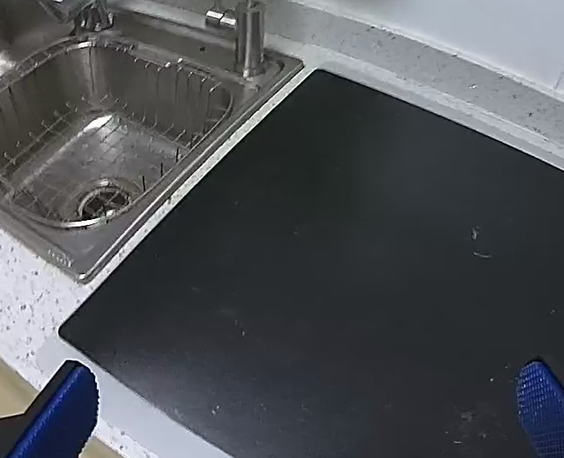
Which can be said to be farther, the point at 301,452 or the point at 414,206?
the point at 414,206

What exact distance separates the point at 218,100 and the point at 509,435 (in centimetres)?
48.5

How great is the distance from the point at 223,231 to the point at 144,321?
0.359ft

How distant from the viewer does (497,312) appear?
1.318ft

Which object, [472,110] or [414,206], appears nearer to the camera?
[414,206]

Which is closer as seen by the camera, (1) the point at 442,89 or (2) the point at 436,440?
(2) the point at 436,440

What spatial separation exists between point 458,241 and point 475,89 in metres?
0.23

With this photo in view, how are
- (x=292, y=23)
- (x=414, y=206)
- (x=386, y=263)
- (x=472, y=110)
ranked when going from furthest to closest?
(x=292, y=23) > (x=472, y=110) > (x=414, y=206) > (x=386, y=263)

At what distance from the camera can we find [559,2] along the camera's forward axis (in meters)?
0.45

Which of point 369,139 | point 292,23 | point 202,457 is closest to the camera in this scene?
point 202,457

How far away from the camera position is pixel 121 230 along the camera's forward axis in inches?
17.07

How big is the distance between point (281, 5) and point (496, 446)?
582mm

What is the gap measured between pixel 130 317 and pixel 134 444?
10.4 cm

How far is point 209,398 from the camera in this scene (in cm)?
34.5

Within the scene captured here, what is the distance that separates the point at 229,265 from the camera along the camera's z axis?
16.54 inches

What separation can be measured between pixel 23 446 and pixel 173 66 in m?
0.61

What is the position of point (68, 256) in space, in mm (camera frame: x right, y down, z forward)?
(-185, 24, 411)

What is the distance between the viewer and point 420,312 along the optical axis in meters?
0.40

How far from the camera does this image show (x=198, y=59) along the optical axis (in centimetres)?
63.0

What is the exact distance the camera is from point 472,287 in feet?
1.37

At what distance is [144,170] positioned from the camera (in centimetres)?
70.3

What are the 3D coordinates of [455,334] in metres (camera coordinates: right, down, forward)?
(0.140, 0.086, 0.386)

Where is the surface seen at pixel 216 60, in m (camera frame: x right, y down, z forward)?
(-0.087, -0.219, 0.629)
